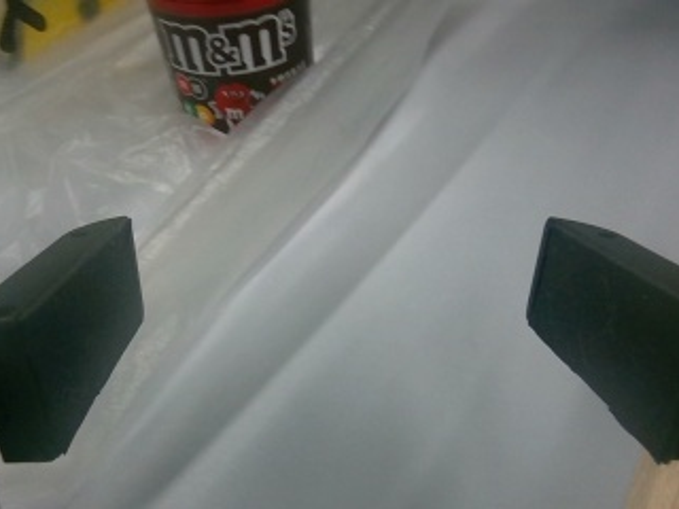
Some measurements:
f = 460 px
Operator: Check whether the tub at 230,51 lies at a greater depth than the bag at 13,160. Return a boolean.
Robot: False
Operator: From the camera, how far is the spot at pixel 493,124?
Robot: 21.2 cm.
Operator: Compare the depth of the spot at pixel 3,160 and the spot at pixel 66,480; which is closer to the camera?
Robot: The spot at pixel 66,480.
Operator: I'd like the distance from the camera to the spot at pixel 603,208.
Robot: 17.7 cm.
